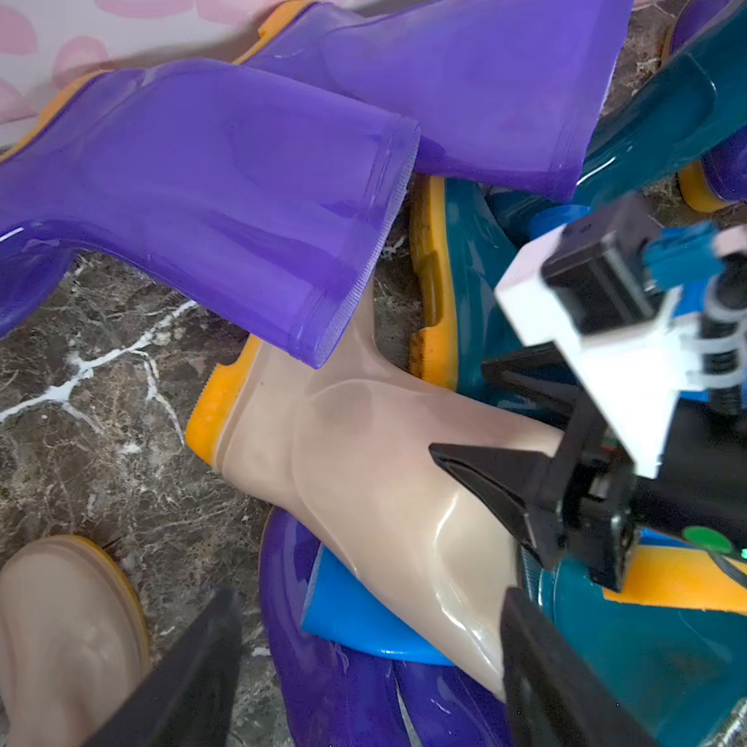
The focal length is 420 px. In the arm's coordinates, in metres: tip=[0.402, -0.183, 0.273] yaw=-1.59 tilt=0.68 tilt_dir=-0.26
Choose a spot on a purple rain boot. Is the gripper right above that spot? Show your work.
Purple rain boot: at (206, 169)
Where the gripper would land: (316, 511)
Error right in the picture ~ -0.079 m
Error up in the picture ~ 0.209 m
Picture right, in the arm's axes = (cos(yaw), sin(yaw)) = (cos(-1.59), sin(-1.59)) = (-0.019, -1.000)
Picture up, in the arm's axes = (-sin(yaw), cos(yaw)) = (1.000, -0.019)
Move = error right * picture right + error up * picture up = -0.079 * (-0.019, -1.000) + 0.209 * (1.000, -0.019) = (0.211, 0.075) m
New position = tip + move = (0.402, -0.183) + (0.211, 0.075) = (0.613, -0.108) m
Distance to move = sqrt(0.211**2 + 0.075**2) = 0.224 m
Lined up (within 0.02 m)? 0.224 >= 0.02, so no
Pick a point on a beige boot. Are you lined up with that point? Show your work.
Beige boot: at (69, 629)
Where the gripper would land: (316, 511)
Error right in the picture ~ -0.151 m
Error up in the picture ~ -0.068 m
Picture right, in the arm's axes = (cos(yaw), sin(yaw)) = (cos(-1.59), sin(-1.59)) = (-0.019, -1.000)
Picture up, in the arm's axes = (-sin(yaw), cos(yaw)) = (1.000, -0.019)
Move = error right * picture right + error up * picture up = -0.151 * (-0.019, -1.000) + (-0.068) * (1.000, -0.019) = (-0.065, 0.152) m
New position = tip + move = (0.402, -0.183) + (-0.065, 0.152) = (0.337, -0.031) m
Distance to move = sqrt((-0.065)**2 + 0.152**2) = 0.165 m
Lined up (within 0.02 m)? 0.165 >= 0.02, so no
